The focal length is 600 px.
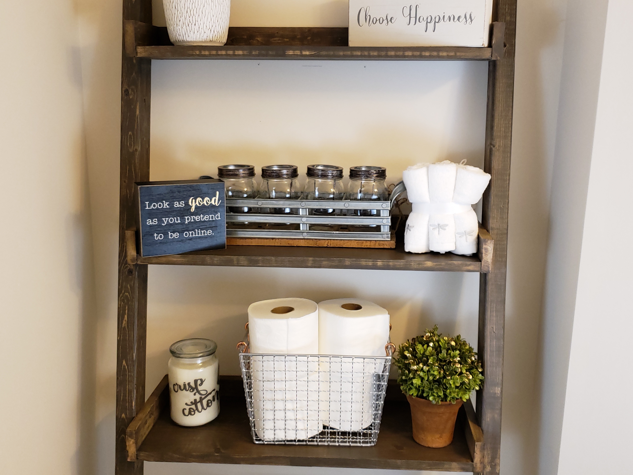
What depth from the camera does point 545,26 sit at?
124cm

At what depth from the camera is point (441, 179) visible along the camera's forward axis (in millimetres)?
1088

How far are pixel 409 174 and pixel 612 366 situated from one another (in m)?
0.52

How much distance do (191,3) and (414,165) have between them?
0.51 metres

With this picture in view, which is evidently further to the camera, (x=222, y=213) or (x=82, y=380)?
(x=82, y=380)

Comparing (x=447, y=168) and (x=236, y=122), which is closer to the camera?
(x=447, y=168)

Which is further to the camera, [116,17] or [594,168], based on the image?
[116,17]

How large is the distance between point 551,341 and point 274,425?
1.97ft

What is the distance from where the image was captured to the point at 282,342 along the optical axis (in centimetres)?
114

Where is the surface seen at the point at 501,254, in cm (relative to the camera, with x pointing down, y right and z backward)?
(3, 35, -112)

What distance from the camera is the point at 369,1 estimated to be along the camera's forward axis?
1.13 metres

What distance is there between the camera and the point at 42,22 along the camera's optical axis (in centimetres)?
115

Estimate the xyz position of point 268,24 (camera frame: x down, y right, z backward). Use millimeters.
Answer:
(-454, -103, -1284)

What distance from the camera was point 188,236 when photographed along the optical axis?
1.12 meters

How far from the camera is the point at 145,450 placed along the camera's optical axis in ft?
3.80

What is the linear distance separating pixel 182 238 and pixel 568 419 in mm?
816

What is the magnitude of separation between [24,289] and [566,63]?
3.74 ft

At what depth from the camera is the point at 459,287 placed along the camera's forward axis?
1.34 meters

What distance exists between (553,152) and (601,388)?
495mm

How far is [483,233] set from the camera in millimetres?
1121

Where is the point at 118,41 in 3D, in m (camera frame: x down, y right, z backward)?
(-0.43, -0.43, -1.31)
